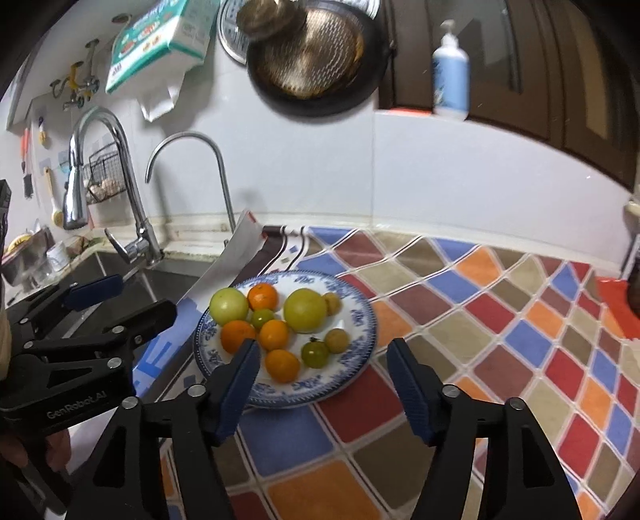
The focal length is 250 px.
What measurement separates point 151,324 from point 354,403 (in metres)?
0.184

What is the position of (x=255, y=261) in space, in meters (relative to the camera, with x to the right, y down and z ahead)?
(-0.121, -0.024, 0.427)

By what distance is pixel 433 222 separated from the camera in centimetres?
40.0

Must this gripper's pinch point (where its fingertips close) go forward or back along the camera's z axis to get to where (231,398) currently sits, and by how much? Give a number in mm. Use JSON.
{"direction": "back", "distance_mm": 53}

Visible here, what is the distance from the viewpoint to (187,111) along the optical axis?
0.371 m

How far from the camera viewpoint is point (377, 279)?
37.1 centimetres

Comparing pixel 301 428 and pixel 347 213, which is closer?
pixel 301 428

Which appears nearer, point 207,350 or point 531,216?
point 207,350

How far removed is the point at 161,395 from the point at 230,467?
0.118 m

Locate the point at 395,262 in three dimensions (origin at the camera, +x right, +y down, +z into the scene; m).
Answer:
(0.123, -0.021, 0.408)

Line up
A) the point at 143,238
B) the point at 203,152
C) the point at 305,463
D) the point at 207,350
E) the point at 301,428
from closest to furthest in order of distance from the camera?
the point at 305,463 → the point at 301,428 → the point at 207,350 → the point at 203,152 → the point at 143,238

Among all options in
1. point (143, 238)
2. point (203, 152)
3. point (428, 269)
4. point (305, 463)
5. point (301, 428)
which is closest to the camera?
point (305, 463)

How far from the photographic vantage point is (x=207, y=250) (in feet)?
1.620

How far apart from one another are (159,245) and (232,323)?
0.413 meters

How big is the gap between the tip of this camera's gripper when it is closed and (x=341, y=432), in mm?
116

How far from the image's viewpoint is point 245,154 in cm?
41.0

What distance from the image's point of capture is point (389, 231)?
40.9cm

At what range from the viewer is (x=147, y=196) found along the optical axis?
0.521 metres

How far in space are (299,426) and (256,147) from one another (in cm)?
43.6

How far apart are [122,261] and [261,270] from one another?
0.470 metres

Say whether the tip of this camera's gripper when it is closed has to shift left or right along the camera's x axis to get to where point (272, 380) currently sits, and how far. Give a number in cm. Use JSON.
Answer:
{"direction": "left", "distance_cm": 5.2}

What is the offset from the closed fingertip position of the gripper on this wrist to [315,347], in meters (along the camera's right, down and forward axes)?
(-0.009, 0.036, 0.110)

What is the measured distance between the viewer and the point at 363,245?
0.422 m

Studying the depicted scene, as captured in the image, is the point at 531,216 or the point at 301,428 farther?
the point at 531,216

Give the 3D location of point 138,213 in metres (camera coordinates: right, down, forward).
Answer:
(-0.417, -0.139, 0.429)

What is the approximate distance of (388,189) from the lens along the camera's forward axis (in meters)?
0.389

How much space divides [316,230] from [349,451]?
1.151ft
